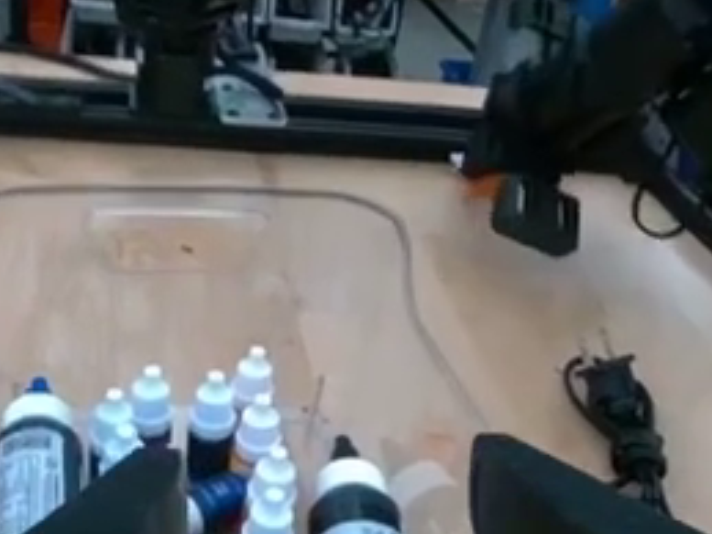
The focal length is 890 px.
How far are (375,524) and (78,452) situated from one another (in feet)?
0.36

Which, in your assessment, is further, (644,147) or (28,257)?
(644,147)

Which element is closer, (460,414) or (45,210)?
(460,414)

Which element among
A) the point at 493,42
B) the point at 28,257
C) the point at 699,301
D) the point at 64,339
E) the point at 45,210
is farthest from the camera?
the point at 493,42

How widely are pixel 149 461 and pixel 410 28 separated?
3.74 metres

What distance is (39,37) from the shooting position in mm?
2393

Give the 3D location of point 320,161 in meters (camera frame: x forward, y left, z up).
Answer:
(0.652, 0.028, 0.076)

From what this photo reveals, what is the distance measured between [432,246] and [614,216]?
159 mm

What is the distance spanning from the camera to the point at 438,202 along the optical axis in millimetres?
625

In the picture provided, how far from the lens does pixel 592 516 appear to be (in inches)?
3.29

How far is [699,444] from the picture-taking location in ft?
1.43

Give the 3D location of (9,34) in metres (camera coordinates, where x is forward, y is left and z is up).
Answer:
(2.514, 1.007, 0.675)

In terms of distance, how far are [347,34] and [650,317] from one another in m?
1.85

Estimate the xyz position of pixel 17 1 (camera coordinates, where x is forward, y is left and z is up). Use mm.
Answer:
(2382, 929, 728)

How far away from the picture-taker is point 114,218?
52.3cm

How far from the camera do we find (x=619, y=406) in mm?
417

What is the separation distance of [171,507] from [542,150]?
0.51 metres

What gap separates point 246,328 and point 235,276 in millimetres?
50

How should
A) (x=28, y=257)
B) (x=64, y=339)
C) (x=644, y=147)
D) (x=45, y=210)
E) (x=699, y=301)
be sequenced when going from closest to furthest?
(x=64, y=339) < (x=28, y=257) < (x=45, y=210) < (x=699, y=301) < (x=644, y=147)

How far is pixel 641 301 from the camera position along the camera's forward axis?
551 millimetres

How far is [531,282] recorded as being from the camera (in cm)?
54.8

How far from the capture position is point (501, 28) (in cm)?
270.6
